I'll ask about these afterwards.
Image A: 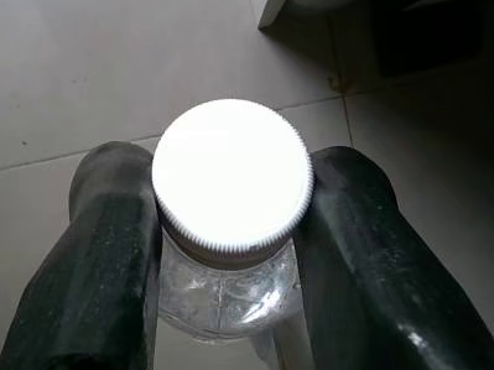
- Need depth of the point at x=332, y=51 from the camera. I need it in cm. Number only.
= 61.7
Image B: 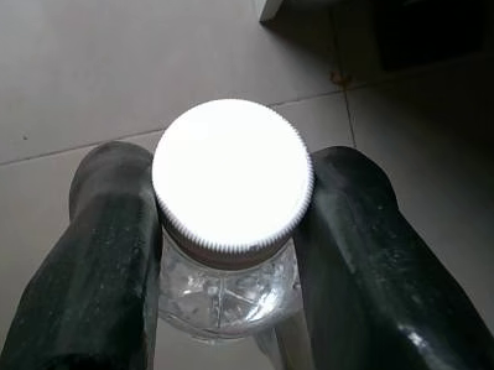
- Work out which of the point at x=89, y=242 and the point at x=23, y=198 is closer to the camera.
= point at x=89, y=242
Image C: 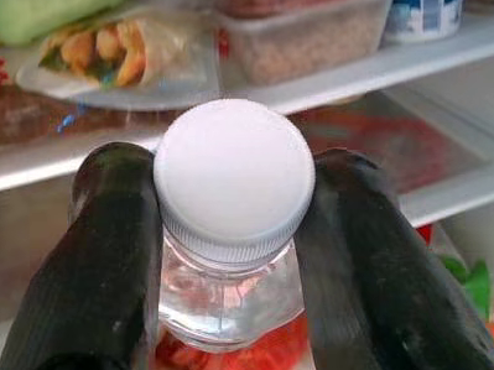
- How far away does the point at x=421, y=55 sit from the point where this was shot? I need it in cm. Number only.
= 35.7
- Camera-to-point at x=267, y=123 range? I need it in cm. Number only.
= 9.2
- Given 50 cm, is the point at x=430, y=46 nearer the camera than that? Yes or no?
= Yes.
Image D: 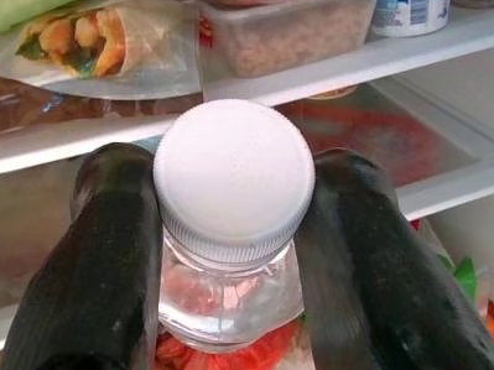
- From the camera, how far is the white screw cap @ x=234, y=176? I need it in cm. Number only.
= 8.9
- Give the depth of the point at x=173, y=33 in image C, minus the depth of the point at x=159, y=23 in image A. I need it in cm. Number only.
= -31.6
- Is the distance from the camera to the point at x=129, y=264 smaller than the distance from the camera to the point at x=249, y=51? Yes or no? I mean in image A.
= Yes.
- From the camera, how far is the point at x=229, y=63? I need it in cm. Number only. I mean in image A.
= 61.7
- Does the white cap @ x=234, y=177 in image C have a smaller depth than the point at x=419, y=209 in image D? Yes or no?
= Yes.
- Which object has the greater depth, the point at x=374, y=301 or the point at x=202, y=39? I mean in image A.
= point at x=202, y=39
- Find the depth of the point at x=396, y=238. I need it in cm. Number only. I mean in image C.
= 7.2
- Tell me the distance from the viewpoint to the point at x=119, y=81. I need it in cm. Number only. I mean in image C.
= 28.4
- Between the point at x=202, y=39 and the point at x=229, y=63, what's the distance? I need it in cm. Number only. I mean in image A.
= 4.5
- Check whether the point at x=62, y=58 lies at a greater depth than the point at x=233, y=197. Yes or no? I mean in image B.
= Yes.
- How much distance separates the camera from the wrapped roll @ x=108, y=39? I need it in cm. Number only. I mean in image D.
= 27.9
